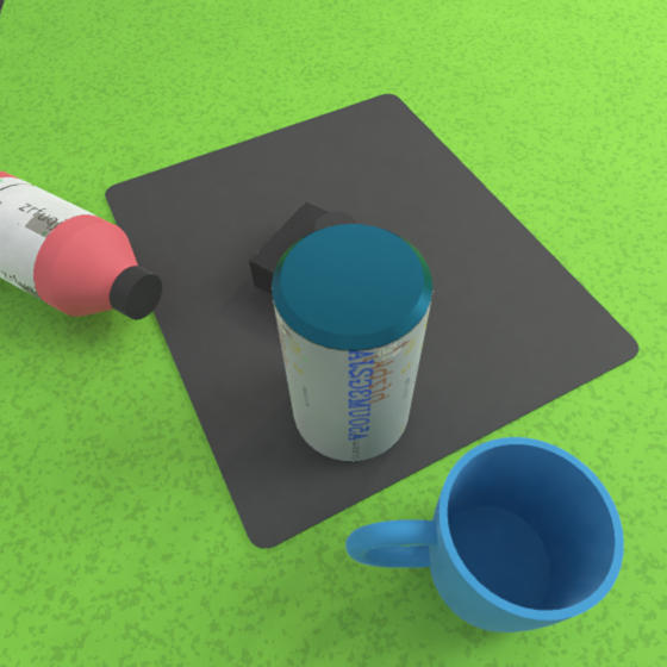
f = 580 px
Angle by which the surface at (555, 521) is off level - 85 degrees
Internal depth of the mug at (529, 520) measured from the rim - 0.071 m
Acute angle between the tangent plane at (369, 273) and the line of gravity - 90 degrees
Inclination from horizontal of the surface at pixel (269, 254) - 0 degrees
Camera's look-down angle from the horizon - 56 degrees
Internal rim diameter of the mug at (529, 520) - 0.064 m
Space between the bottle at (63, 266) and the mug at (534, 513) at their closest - 0.182 m
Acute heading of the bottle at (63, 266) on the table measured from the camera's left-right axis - 31 degrees
